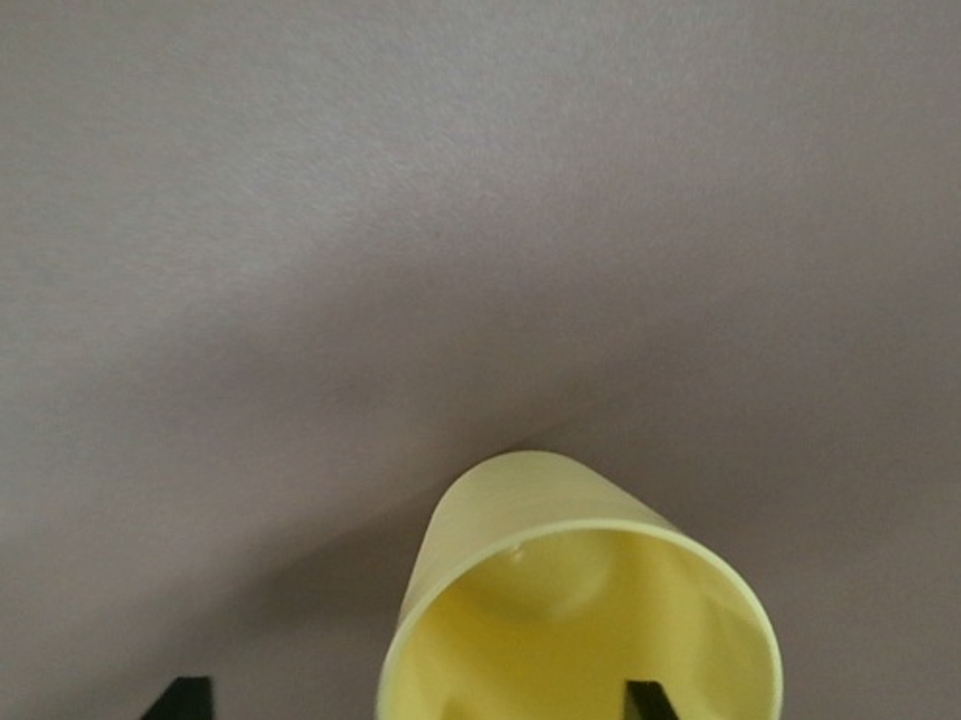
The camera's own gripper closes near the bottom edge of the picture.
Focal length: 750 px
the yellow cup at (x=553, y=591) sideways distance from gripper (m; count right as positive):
0.04
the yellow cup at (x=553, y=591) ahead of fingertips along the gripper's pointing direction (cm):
6
